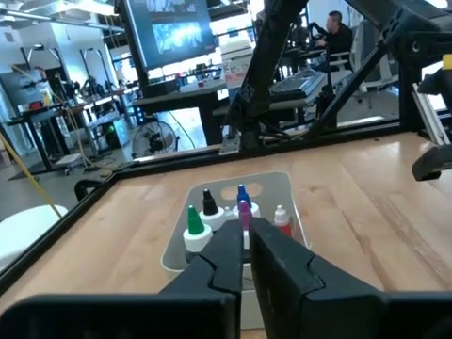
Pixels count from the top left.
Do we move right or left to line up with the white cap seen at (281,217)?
Right
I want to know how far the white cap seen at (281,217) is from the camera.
About 38.5 centimetres
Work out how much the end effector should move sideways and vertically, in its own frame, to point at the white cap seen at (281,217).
Right: 7.4 centimetres, then down: 12.8 centimetres
